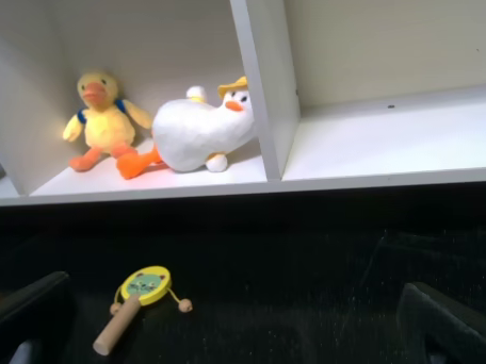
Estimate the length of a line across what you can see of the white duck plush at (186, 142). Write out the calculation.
Real size ≈ 7.4 cm
Endpoints: (177, 100), (192, 170)
Size in pixels = √((192 - 177)² + (170 - 100)²) = 72 px
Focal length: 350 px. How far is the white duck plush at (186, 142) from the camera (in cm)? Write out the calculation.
Depth = focal length × real size / size in pixels = 350 × 7.4 / 72 = 36.0 cm
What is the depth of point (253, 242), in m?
0.381
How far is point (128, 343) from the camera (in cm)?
30.0
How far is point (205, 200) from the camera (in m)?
0.473
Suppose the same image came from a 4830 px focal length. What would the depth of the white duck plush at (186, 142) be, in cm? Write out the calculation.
Depth = focal length × real size / size in pixels = 4830 × 7.4 / 72 = 496.4 cm
